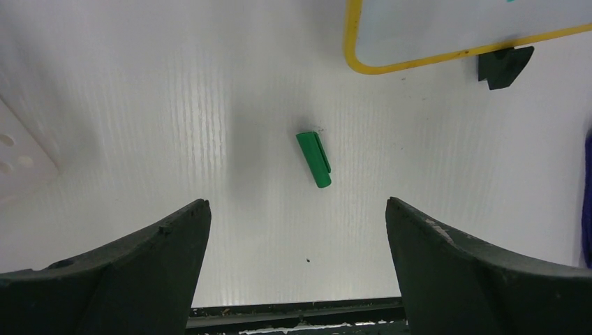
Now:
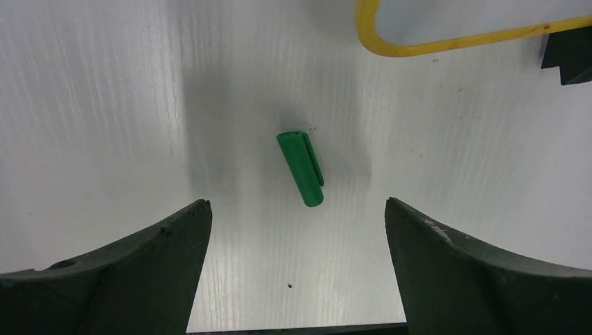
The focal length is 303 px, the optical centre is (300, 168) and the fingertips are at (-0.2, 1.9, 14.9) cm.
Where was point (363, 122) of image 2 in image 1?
[356, 124]
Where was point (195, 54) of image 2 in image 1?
[240, 81]
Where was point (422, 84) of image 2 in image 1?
[395, 95]
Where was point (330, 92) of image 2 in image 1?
[332, 103]
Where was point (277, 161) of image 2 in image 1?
[296, 155]
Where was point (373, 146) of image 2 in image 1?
[365, 141]
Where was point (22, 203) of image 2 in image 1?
[113, 192]
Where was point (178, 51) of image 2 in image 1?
[229, 80]
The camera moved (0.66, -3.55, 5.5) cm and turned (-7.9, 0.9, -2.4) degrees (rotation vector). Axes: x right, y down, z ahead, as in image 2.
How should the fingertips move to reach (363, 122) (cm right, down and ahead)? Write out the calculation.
Same point in image 1: (356, 124)
Lens distortion: small
With the camera's turn undone = (356, 124) rotated by (7.9, -0.9, 2.4) degrees = (355, 83)
Disparity in y = 83 - 122 = -39 px
Pixels from centre = 83 - 168 = -85 px
Depth = (focal length * move down - pixels from centre * move ahead) / disparity = (303 * (-3.55) - (-85) * 5.5) / (-39) = (-1075.65 - (-467.5)) / (-39) = -608.15 / (-39) = 15.6 cm
Right of the camera = (x - centre x) * depth / focal length = (363 - 300) * 15.6 / 303 = 3.2 cm
Down from the camera = (y - centre y) * depth / focal length = (122 - 168) * 15.6 / 303 = -2.4 cm
Offset = (right, down, depth) - fingertips = (3.2, -2.4, 15.6) - (-0.2, 1.9, 14.9) = (3.4, -4.3, 0.7) cm
If I closed now, would that point be between the fingertips? no
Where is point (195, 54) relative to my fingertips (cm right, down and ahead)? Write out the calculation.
Same point in image 1: (240, 81)
Lens distortion: small
With the camera's turn undone = (240, 81) rotated by (7.9, -0.9, 2.4) degrees = (237, 30)
Disparity in x = 237 - 195 = 42 px
Pixels from centre = 237 - 300 = -63 px
Depth = (focal length * move right - pixels from centre * move ahead) / disparity = (303 * 0.66 - (-63) * 5.5) / 42 = (199.98 - (-346.5)) / 42 = 546.48 / 42 = 13.0 cm
Right of the camera = (x - centre x) * depth / focal length = (195 - 300) * 13.0 / 303 = -4.5 cm
Down from the camera = (y - centre y) * depth / focal length = (54 - 168) * 13.0 / 303 = -4.9 cm
Offset = (right, down, depth) - fingertips = (-4.5, -4.9, 13.0) - (-0.2, 1.9, 14.9) = (-4.3, -6.8, -1.9) cm
If I closed now, would that point be between the fingertips? no
